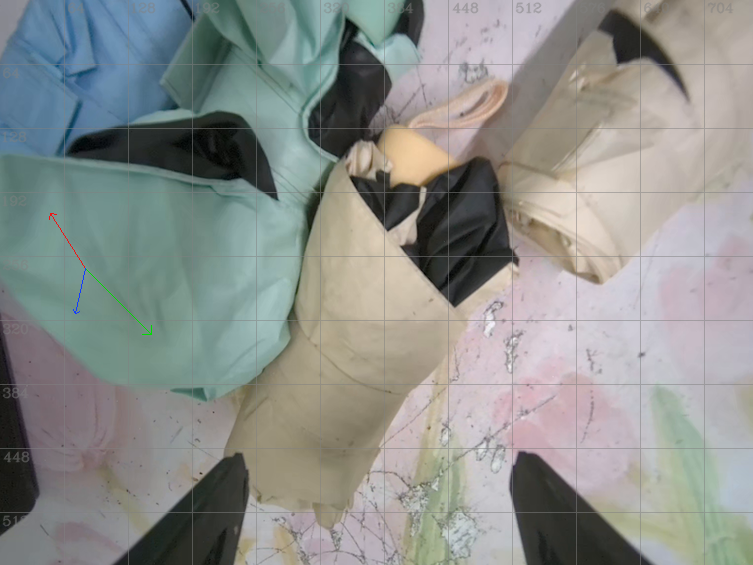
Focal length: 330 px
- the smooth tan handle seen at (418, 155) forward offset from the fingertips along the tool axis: 6.7 centimeters
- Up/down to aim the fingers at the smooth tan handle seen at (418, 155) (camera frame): up
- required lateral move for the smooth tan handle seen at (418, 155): right
